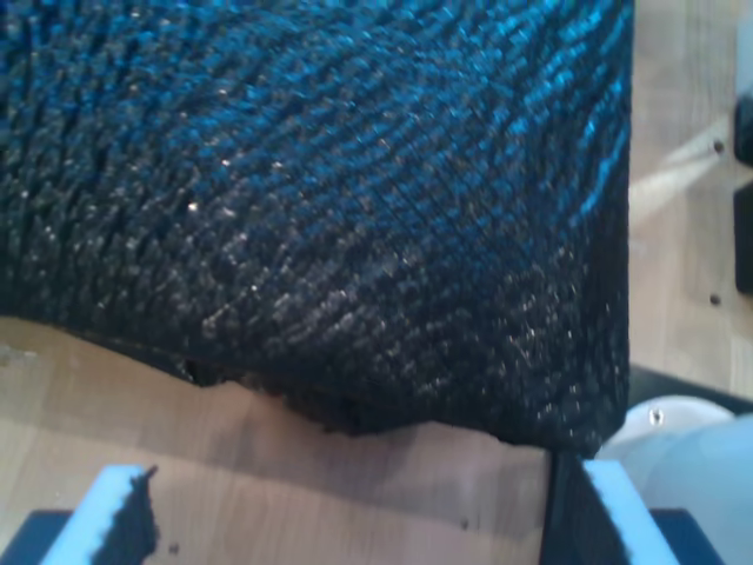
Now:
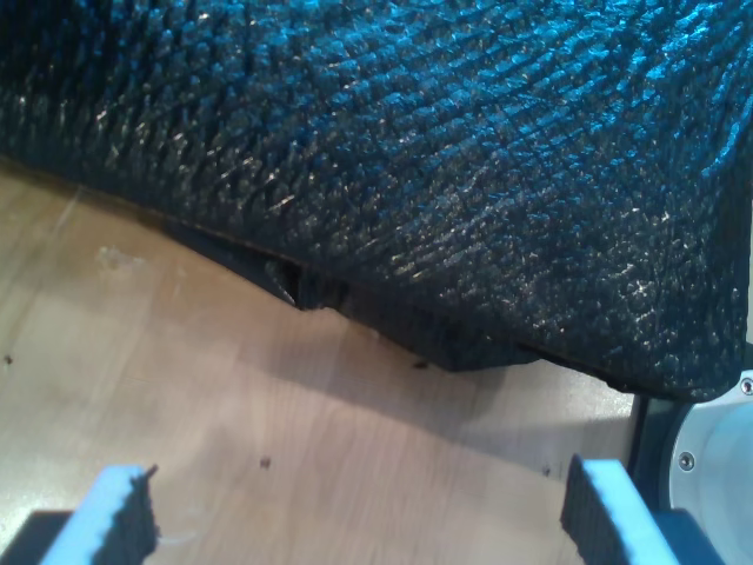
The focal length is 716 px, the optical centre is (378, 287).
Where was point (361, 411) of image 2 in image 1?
[271, 483]
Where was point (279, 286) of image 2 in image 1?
[177, 365]
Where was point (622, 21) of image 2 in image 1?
[484, 79]
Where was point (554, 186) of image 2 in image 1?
[422, 252]
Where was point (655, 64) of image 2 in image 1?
[518, 117]
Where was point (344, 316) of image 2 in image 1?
[246, 387]
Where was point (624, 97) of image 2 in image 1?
[487, 154]
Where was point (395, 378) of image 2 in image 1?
[304, 445]
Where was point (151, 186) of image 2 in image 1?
[7, 296]
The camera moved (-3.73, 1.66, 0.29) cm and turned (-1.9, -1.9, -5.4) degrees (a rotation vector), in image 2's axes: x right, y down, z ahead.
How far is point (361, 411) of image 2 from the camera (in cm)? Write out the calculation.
Same point in image 1: (271, 483)
Lens distortion: small
Without the rotation = (271, 483) rotated by (1.9, 1.9, 5.4) degrees = (279, 447)
Shift in x = 279 - 361 = -82 px
Pixels from centre = 279 - 378 = -99 px
Depth = (focal length * move right - pixels from centre * move ahead) / shift = (716 * (-3.73) - (-99) * 0.29) / (-82) = (-2670.68 - (-28.71)) / (-82) = -2641.97 / (-82) = 32.2 cm
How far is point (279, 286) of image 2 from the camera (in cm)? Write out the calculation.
Same point in image 1: (177, 365)
Lens distortion: small
Without the rotation = (177, 365) rotated by (1.9, 1.9, 5.4) degrees = (198, 323)
Shift in x = 198 - 279 = -81 px
Pixels from centre = 198 - 378 = -180 px
Depth = (focal length * move right - pixels from centre * move ahead) / shift = (716 * (-3.73) - (-180) * 0.29) / (-81) = (-2670.68 - (-52.2)) / (-81) = -2618.48 / (-81) = 32.3 cm
